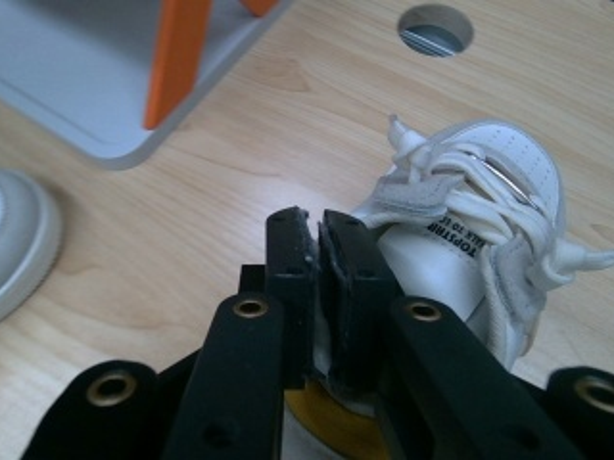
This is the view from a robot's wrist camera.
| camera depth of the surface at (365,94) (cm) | 26 |
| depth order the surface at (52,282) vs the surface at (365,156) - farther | surface at (365,156) |
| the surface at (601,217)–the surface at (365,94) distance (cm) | 14 |
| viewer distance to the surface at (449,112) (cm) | 25 |
